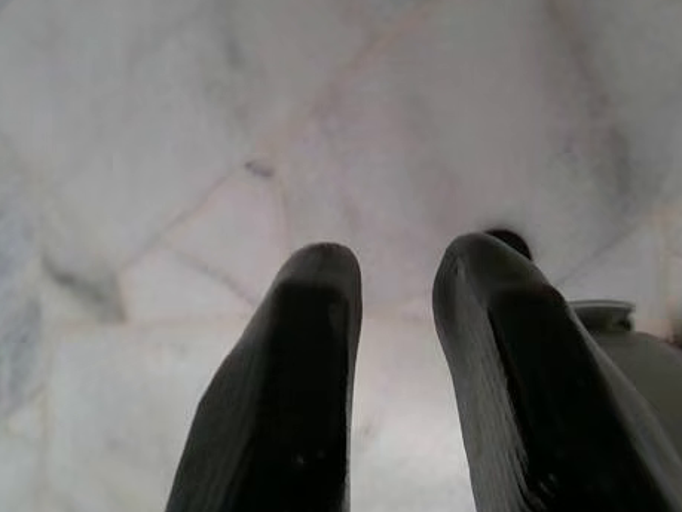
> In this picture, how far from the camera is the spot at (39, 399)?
About 0.726 m from the camera.
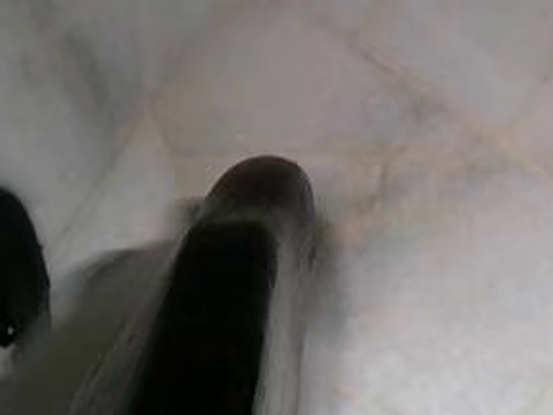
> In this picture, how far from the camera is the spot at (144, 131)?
About 0.669 m from the camera.
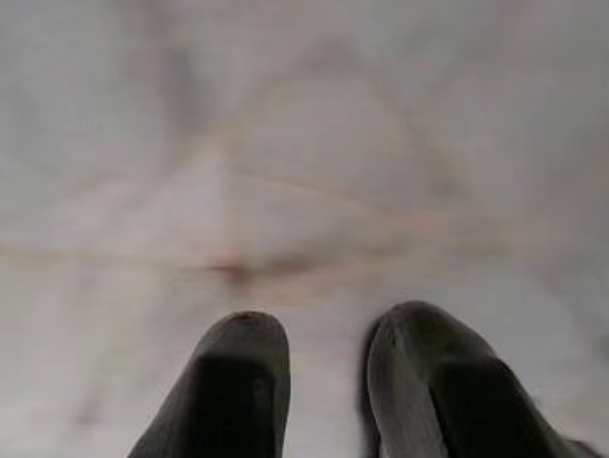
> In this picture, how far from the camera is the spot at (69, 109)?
About 0.738 m from the camera.
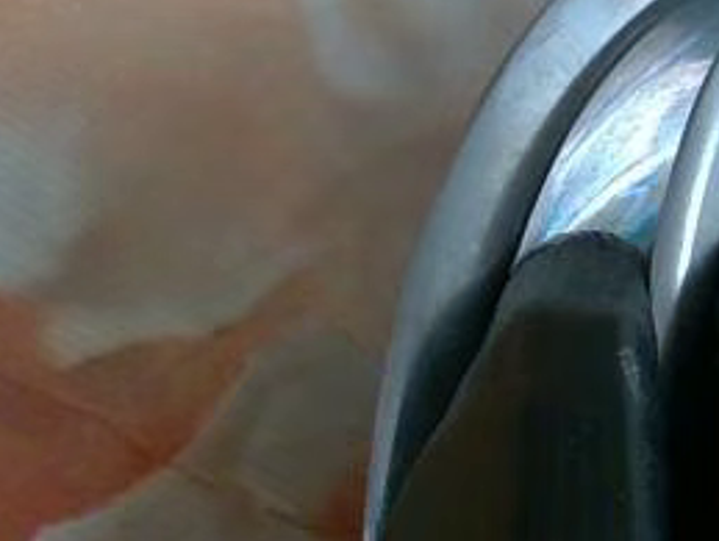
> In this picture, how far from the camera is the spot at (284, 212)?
About 0.136 m from the camera.
